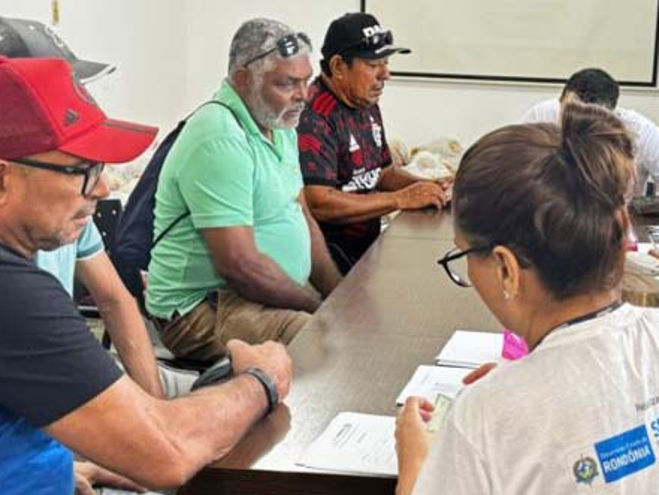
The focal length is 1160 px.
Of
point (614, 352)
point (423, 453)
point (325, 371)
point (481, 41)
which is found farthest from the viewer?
point (481, 41)

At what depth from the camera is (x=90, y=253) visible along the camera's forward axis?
7.11 feet

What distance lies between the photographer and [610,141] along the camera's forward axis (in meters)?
1.14

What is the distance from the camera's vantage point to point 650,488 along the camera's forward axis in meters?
1.07

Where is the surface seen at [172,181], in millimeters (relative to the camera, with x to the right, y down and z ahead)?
(-364, -154, 2731)

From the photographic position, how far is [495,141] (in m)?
1.16

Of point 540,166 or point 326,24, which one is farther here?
point 326,24

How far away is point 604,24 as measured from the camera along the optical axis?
6309 millimetres

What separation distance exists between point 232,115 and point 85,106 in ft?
4.18

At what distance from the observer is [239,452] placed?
1.59m

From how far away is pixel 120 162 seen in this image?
4.94 feet

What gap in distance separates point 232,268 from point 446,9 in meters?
4.10

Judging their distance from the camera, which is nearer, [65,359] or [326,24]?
[65,359]

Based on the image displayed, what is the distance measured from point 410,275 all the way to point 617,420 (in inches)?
64.3

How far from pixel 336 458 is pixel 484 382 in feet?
1.56

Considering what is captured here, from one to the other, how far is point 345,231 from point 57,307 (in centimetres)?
220

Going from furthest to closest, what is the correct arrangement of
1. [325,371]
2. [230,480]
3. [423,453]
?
[325,371]
[230,480]
[423,453]

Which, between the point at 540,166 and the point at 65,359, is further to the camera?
the point at 65,359

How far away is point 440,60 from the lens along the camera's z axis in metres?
6.50

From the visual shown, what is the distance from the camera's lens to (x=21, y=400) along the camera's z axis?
136cm

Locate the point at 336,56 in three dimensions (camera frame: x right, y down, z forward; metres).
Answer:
(0.02, -0.58, 3.52)

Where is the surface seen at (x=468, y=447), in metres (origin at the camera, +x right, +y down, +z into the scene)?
(0.13, 0.19, 1.09)

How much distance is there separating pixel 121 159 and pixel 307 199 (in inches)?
77.4
